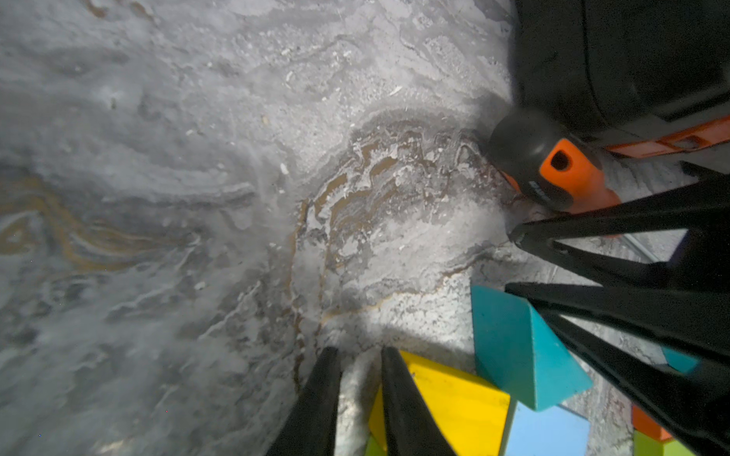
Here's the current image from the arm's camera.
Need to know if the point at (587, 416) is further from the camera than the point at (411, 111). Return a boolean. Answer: true
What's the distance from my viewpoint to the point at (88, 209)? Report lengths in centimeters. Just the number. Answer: 7.1
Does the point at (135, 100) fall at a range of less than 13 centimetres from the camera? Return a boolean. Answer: true
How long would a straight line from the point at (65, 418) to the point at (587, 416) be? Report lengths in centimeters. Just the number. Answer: 24.6
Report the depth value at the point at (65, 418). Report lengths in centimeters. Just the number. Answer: 7.0
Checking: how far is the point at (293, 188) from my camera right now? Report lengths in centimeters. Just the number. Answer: 9.5
